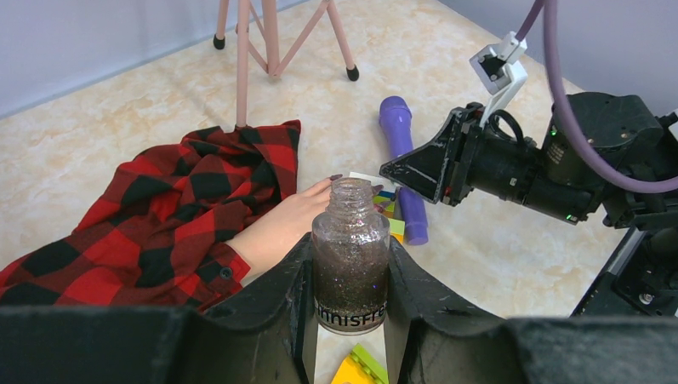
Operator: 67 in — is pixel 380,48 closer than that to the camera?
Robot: yes
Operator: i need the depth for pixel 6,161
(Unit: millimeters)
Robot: 489 mm
